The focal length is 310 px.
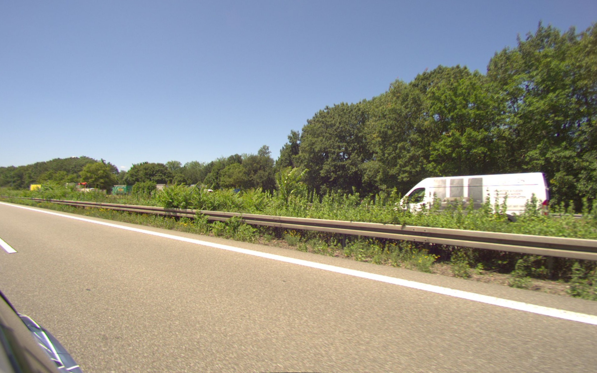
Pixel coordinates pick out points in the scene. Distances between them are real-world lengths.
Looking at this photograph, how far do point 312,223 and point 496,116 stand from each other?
36710 mm

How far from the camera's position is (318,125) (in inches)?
2242

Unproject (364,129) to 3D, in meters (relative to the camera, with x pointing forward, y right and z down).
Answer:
(45.62, 10.43, -7.97)

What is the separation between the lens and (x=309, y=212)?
30.6 feet

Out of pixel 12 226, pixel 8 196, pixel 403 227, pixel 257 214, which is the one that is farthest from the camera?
pixel 8 196

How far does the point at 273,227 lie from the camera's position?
9.44m

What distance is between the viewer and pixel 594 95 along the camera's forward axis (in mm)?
29959

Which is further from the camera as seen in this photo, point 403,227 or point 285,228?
point 285,228

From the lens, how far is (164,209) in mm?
13084

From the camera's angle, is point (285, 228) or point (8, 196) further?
point (8, 196)

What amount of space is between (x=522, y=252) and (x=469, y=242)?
3.00 ft

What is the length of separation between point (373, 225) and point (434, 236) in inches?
50.0

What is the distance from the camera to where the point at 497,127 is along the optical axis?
103 feet

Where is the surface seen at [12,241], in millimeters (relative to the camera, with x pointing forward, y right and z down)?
(9060, -8214, 1575)

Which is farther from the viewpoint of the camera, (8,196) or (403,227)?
(8,196)

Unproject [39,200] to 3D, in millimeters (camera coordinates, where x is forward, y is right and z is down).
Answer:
(29495, -24139, 1368)

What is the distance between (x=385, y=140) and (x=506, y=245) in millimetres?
35028

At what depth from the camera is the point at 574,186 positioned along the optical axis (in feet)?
35.4

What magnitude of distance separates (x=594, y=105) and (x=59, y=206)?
154ft

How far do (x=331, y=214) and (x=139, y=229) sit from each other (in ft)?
25.5

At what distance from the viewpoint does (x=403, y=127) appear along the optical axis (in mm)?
41160

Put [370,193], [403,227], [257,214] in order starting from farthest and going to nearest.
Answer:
[257,214] > [370,193] > [403,227]

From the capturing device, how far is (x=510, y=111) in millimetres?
31944
